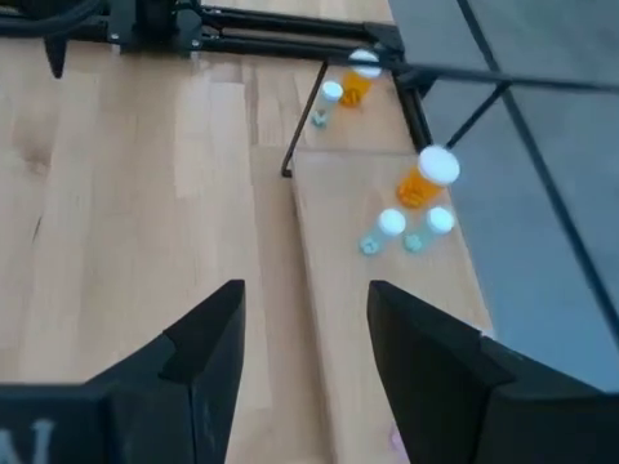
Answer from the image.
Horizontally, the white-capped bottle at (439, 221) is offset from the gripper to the right.
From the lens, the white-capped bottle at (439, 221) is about 0.414 meters away.
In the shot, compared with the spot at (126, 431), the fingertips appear higher.
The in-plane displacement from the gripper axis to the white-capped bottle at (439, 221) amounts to 0.164 meters to the right and 0.086 meters down.
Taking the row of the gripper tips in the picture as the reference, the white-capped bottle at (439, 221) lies above it.
